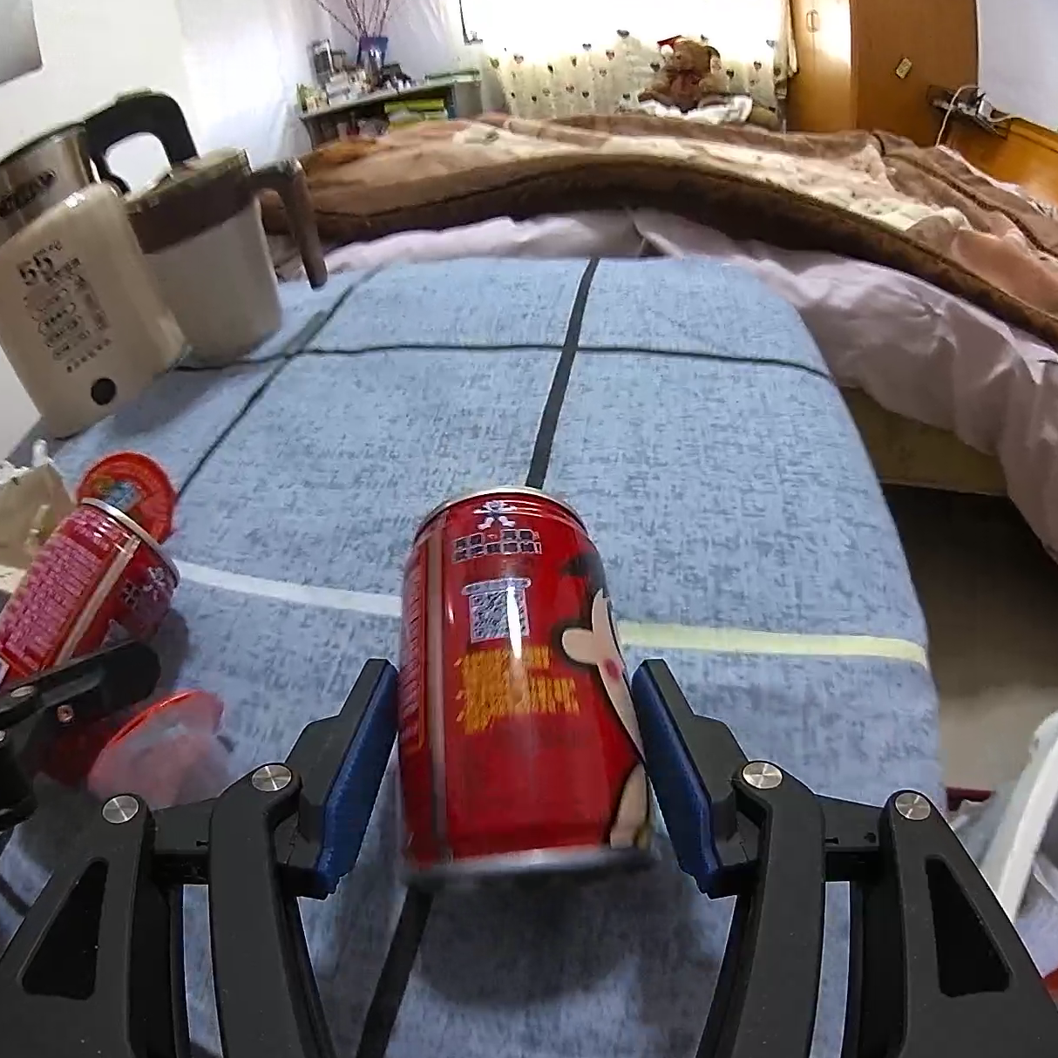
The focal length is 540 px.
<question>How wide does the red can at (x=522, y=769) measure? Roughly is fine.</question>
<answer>Somewhere near 4 cm.</answer>
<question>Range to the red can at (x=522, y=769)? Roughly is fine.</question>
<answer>8 cm or so.</answer>
